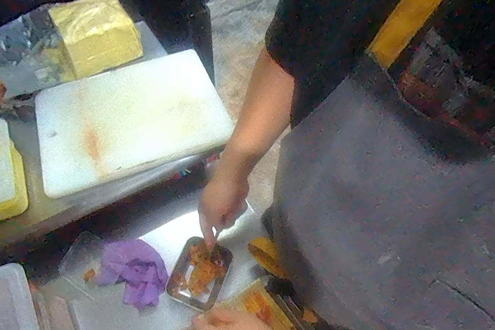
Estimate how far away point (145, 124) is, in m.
0.61
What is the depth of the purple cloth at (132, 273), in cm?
58.9
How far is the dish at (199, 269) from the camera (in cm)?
56.4
